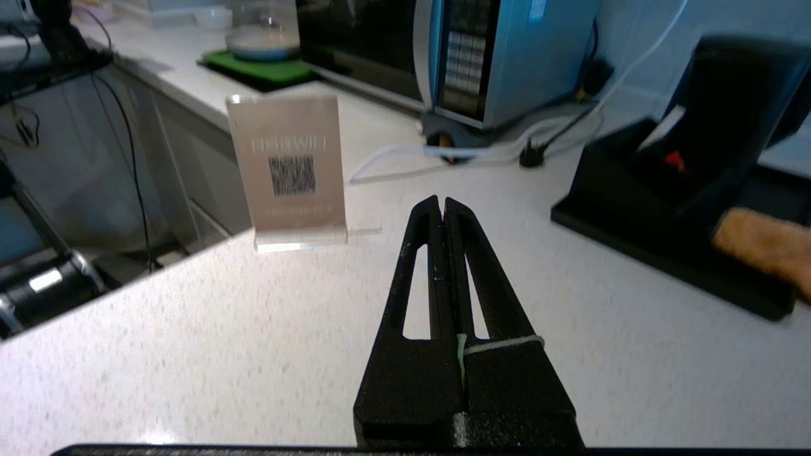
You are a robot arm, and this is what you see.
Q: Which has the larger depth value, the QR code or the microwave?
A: microwave
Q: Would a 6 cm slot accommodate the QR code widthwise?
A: yes
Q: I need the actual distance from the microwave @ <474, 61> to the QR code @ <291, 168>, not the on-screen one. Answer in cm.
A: 33.3
